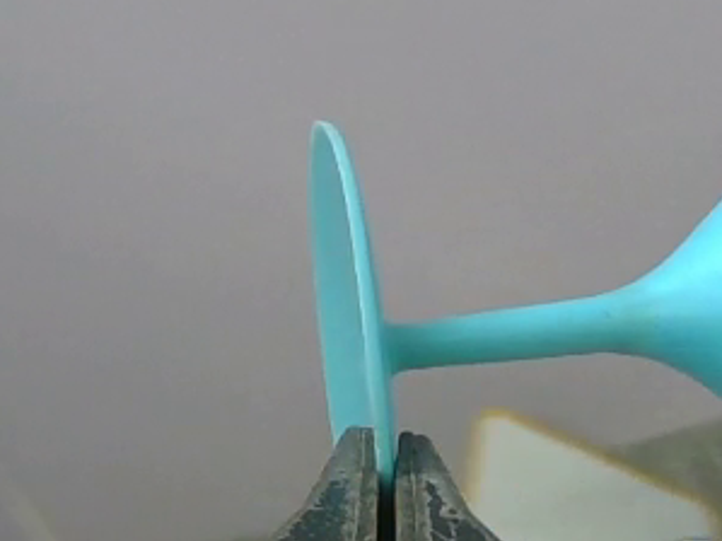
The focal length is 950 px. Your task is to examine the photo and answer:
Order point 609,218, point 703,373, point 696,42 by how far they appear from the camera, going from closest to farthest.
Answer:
point 703,373, point 696,42, point 609,218

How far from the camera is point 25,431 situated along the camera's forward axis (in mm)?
728

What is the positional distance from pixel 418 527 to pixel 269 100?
520 millimetres

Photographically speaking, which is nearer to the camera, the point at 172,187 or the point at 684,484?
the point at 172,187

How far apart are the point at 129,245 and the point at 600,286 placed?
34.8 centimetres

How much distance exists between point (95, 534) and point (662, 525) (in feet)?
1.54

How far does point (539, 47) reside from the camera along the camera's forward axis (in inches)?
23.69

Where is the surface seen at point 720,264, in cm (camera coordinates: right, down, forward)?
(5.9, -0.1, 15.2)

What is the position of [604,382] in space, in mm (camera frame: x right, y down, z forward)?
(205, 94, 781)

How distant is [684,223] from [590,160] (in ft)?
0.33

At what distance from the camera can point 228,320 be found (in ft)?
2.27

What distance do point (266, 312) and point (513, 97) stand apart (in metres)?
0.23

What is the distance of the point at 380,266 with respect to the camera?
2.243 feet

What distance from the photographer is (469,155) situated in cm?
64.1

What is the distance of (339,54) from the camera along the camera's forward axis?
588 mm

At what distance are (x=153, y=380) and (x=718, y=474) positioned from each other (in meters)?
0.47

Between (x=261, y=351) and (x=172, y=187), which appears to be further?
(x=261, y=351)

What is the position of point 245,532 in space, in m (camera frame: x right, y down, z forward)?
(-0.102, 0.233, 0.830)

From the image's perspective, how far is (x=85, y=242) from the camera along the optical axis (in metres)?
0.64

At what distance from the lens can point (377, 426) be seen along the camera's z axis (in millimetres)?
135

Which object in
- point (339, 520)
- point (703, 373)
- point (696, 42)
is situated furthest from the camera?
point (696, 42)

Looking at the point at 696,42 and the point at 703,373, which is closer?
the point at 703,373

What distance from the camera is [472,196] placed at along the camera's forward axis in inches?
25.95
